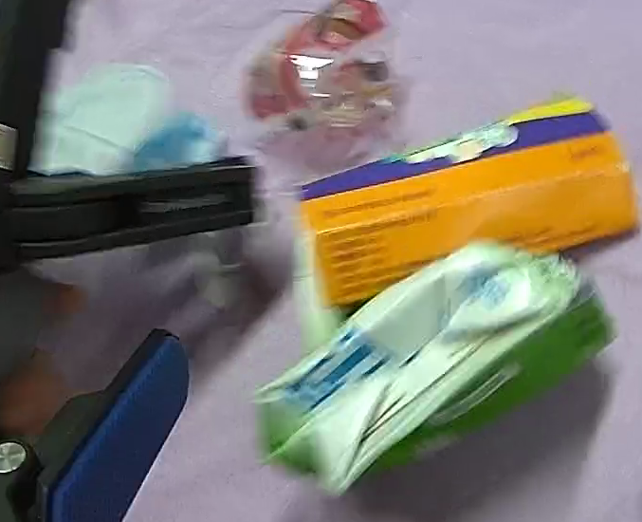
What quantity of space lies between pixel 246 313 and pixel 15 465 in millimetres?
138

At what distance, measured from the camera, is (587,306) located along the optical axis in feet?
0.401

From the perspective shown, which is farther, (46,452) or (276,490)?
(276,490)

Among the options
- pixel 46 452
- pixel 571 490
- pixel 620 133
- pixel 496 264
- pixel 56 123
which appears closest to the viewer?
pixel 46 452

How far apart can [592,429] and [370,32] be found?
0.568ft

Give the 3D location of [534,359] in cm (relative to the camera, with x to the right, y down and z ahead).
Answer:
(4.8, 2.4, 12.8)

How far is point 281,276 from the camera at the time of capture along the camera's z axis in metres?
0.217

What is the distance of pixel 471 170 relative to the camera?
0.164 m

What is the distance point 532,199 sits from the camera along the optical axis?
161 mm

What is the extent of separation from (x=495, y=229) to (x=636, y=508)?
0.088 m

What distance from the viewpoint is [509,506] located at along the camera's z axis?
141 millimetres

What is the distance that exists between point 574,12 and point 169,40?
0.898ft

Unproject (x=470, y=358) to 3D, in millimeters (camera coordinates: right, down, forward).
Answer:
(27, 18, 104)

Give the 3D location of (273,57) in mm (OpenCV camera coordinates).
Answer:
(-21, -80, 223)

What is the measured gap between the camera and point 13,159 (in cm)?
15.1

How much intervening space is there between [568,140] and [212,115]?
19.4cm

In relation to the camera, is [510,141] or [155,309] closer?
[510,141]

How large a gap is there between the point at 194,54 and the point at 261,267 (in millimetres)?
199

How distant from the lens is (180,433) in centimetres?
19.0

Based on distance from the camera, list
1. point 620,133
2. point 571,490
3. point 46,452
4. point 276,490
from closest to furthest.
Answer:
point 46,452 → point 571,490 → point 276,490 → point 620,133

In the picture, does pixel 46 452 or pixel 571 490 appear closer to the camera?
pixel 46 452

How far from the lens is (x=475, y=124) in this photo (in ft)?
0.757

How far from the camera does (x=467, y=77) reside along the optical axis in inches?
9.90
